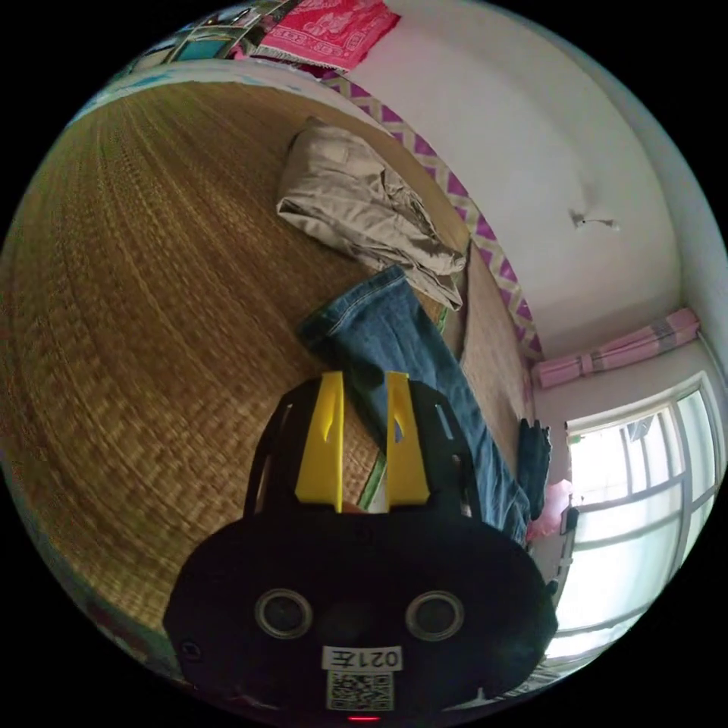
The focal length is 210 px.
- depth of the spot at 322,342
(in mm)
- Looks like 197 millimetres.
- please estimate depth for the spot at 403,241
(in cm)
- Maybe 28.0 centimetres.
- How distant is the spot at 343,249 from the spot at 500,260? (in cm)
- Somewhere around 180.0 centimetres.
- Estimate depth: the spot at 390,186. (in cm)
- Estimated at 35.1 centimetres.
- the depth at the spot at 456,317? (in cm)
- Roughly 54.8 centimetres.
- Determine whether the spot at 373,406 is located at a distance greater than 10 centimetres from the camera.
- Yes
